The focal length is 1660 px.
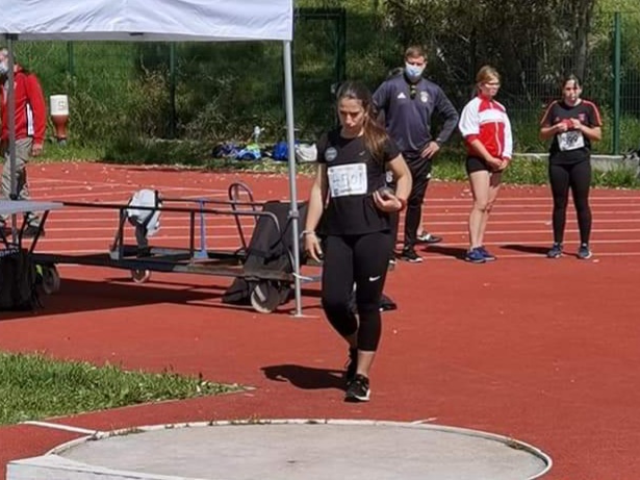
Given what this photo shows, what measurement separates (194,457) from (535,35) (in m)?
24.0

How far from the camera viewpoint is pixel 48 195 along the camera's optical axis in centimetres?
2640

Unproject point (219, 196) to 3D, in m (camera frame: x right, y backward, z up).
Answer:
(-1.57, -25.85, 0.68)

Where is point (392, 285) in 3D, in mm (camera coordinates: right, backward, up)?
(675, -15412, -424)

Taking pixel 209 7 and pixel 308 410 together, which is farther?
pixel 209 7

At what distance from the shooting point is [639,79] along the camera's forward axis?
30111 millimetres

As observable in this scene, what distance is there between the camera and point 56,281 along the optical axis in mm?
15209

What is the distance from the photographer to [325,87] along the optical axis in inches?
1367

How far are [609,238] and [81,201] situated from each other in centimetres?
916

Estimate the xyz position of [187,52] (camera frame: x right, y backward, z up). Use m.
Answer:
(-3.09, -38.88, 4.38)

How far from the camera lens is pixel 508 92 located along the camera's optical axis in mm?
31069

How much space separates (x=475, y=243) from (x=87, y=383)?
7.54m

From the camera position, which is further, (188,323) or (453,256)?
(453,256)

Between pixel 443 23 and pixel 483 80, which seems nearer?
pixel 483 80

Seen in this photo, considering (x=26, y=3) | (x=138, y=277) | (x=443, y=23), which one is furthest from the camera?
(x=443, y=23)

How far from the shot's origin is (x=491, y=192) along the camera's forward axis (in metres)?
17.1

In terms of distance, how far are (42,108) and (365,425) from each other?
38.2 feet

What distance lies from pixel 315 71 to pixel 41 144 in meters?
15.7

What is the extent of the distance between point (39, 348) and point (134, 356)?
0.82 meters

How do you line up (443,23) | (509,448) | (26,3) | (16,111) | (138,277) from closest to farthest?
(509,448), (26,3), (138,277), (16,111), (443,23)

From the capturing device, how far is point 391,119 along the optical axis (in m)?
16.3

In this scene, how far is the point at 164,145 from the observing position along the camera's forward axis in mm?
34539

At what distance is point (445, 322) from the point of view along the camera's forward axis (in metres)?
13.2
